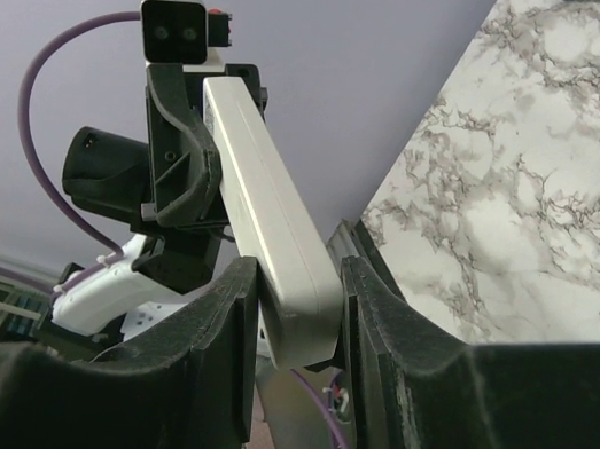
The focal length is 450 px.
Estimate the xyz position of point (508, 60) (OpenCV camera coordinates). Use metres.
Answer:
(0.266, -0.210, 0.550)

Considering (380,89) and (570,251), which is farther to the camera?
(380,89)

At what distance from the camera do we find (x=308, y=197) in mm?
792

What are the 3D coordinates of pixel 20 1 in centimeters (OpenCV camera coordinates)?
(-36.9, -29.5, 59.6)

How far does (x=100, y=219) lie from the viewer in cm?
74.4

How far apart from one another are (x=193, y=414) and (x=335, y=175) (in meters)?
0.728

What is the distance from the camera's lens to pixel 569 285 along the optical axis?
14.35 inches

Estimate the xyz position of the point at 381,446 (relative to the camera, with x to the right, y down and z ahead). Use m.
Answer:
(0.012, 0.032, 0.065)

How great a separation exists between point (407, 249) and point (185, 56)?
398 millimetres

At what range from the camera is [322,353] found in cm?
13.4

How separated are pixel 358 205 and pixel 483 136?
0.305 m

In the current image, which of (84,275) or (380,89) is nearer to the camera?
(84,275)

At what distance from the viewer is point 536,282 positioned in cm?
39.6

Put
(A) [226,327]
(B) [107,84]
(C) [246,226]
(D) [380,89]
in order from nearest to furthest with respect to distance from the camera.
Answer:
(A) [226,327], (C) [246,226], (B) [107,84], (D) [380,89]

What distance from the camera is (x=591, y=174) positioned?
15.04 inches

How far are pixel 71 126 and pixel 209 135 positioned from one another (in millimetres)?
565

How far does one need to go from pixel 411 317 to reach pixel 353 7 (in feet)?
2.154

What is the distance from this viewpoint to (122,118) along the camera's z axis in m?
0.686

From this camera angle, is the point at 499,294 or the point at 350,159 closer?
the point at 499,294

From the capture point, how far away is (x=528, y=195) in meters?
0.441

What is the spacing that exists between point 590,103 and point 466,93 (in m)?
0.215

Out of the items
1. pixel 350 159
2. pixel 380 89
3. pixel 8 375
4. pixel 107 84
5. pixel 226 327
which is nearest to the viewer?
pixel 8 375

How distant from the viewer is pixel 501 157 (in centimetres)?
49.6
